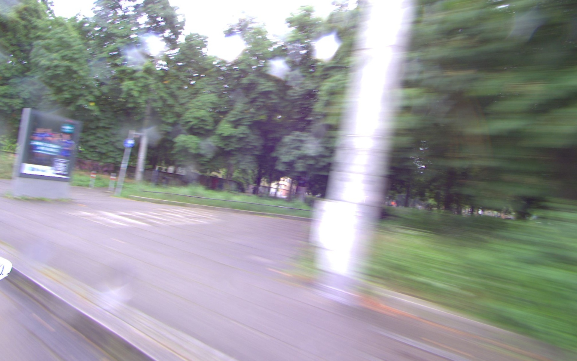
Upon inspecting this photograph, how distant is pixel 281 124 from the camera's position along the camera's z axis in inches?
968

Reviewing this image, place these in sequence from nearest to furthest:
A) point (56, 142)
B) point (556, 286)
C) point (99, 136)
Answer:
1. point (556, 286)
2. point (56, 142)
3. point (99, 136)

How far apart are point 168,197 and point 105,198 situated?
2505 millimetres

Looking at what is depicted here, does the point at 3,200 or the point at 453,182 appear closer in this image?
the point at 3,200

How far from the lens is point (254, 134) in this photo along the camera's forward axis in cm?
2293

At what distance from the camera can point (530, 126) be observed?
4477 millimetres

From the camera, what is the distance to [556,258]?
340 centimetres

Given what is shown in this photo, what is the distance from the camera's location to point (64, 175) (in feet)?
31.6

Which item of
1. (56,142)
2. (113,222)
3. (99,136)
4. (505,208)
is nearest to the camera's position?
(505,208)

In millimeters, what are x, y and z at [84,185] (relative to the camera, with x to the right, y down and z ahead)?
(-12167, -202, 17581)

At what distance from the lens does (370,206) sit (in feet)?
13.9

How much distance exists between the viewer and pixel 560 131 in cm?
375

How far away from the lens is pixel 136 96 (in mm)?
20544

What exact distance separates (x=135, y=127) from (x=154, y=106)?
4.65 meters

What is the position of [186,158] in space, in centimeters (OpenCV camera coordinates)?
(-772, -215, 2220)

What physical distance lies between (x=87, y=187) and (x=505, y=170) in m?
19.9

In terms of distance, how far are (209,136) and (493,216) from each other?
1977cm

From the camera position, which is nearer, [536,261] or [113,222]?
[536,261]

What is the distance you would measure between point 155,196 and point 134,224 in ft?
21.5

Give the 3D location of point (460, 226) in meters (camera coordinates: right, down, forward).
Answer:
(5.25, 1.13, 9.12)

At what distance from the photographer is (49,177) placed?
922cm

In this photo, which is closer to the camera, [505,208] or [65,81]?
[505,208]

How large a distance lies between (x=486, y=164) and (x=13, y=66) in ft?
107
